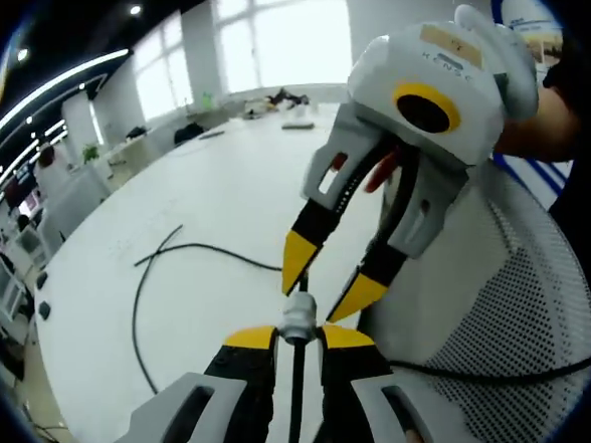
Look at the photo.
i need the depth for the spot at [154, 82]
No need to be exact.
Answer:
The camera is 2.40 m from the spot at [154, 82].
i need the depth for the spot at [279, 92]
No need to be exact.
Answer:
The camera is 1.56 m from the spot at [279, 92].
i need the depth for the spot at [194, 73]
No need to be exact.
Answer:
The camera is 2.16 m from the spot at [194, 73].
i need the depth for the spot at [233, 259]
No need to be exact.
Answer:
The camera is 0.38 m from the spot at [233, 259].
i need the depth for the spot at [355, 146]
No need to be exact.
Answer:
The camera is 0.11 m from the spot at [355, 146].
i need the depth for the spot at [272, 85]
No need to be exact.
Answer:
The camera is 2.10 m from the spot at [272, 85].
